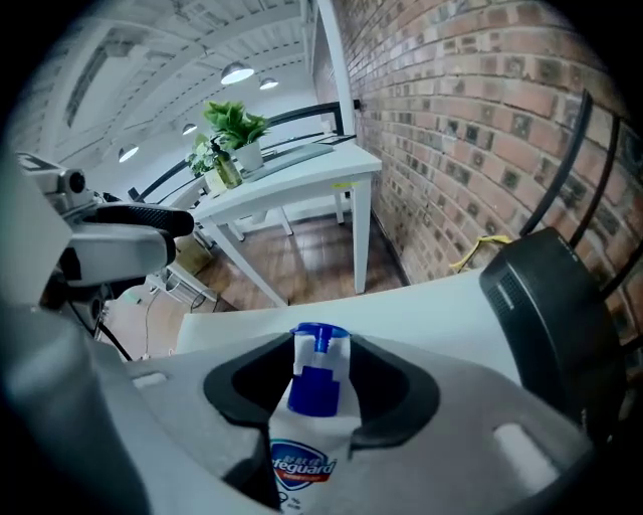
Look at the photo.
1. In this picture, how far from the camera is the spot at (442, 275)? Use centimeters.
About 50.4 cm
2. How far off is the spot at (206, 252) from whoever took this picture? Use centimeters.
About 142.6 cm
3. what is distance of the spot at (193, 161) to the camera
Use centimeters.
About 37.4 cm
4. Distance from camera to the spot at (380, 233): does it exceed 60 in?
No
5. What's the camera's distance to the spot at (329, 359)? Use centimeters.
About 10.1 cm
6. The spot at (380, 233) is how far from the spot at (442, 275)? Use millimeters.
About 757 mm
